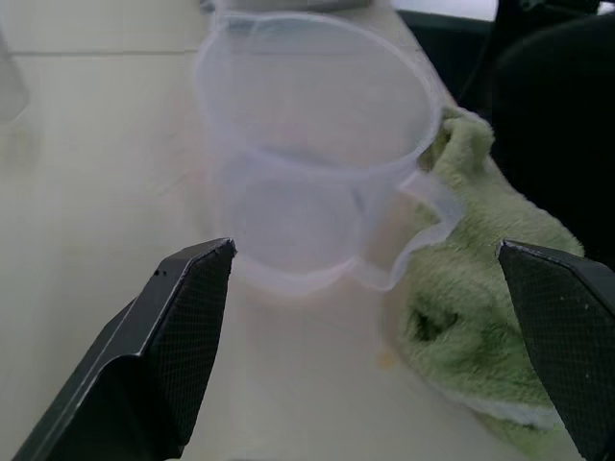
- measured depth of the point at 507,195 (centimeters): 22.3
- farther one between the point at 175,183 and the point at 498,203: point at 175,183
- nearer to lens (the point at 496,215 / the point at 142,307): point at 142,307
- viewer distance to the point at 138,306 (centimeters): 6.4
